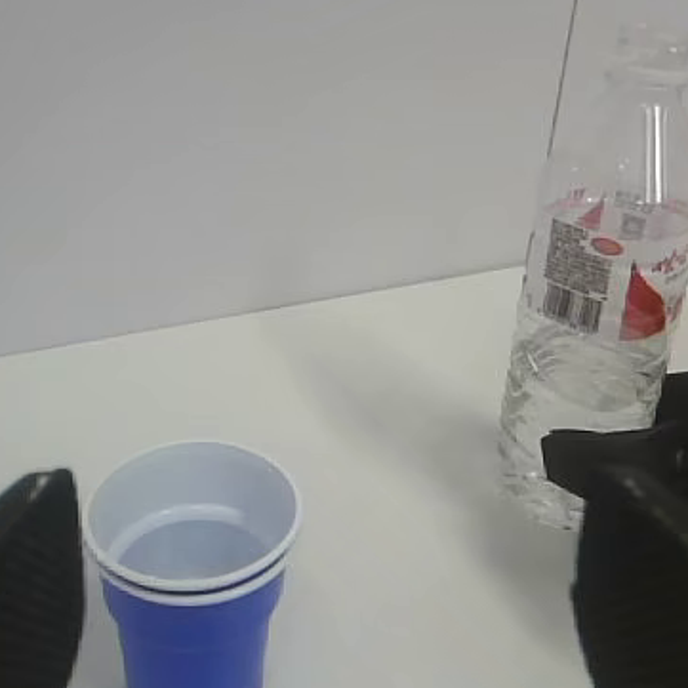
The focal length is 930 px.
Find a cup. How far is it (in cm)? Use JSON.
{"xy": [189, 530], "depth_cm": 36.0}
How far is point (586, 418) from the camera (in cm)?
41.7
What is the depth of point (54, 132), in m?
0.512
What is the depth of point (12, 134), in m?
0.503
